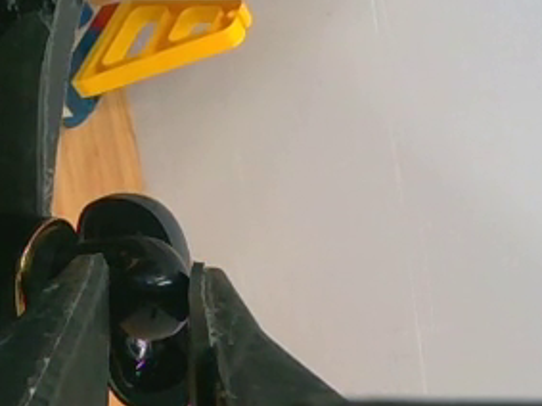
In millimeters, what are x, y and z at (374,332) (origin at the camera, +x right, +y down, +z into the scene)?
(81, 103, 676)

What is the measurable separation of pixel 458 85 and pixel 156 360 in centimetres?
49.1

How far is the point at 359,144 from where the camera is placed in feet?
2.114

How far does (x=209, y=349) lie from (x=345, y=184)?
0.563 metres

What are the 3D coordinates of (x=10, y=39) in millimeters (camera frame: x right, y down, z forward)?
(-48, -30, 145)

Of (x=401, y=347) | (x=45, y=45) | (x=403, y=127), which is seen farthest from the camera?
(x=401, y=347)

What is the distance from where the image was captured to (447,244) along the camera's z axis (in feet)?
2.077

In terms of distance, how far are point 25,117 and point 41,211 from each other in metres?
0.019

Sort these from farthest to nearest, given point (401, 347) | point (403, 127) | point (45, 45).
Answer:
point (401, 347) → point (403, 127) → point (45, 45)

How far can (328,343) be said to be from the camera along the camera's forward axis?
27.45 inches

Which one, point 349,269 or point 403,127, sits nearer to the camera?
point 403,127

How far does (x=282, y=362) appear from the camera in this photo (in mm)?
95

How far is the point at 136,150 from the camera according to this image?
0.733m

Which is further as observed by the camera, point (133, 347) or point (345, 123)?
point (345, 123)

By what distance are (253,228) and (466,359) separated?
0.645 feet

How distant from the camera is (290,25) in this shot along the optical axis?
2.115 feet

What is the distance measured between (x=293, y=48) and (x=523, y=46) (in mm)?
170

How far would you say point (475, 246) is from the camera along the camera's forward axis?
2.046 ft

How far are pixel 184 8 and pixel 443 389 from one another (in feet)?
1.161

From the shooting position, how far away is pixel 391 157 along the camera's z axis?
63.6 cm

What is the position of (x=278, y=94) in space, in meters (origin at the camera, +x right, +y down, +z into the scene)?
(0.004, -0.087, 0.663)

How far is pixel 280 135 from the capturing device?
67.1 centimetres
